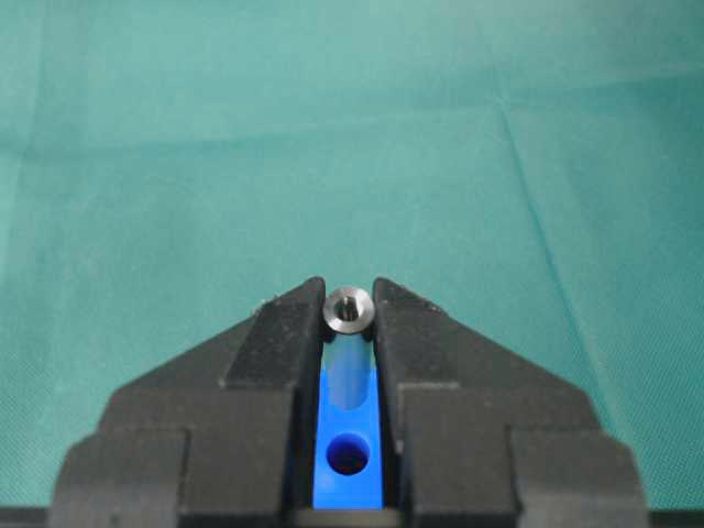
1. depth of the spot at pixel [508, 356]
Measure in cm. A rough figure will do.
~11 centimeters
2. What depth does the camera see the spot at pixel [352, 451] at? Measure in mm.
~234 millimeters
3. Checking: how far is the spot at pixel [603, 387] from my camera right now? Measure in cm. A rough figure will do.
~28 centimeters
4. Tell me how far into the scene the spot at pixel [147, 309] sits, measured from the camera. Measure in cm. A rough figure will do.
~30 centimeters
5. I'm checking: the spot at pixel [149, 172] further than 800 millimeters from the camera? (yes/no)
no
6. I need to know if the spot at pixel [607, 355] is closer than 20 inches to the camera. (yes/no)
yes
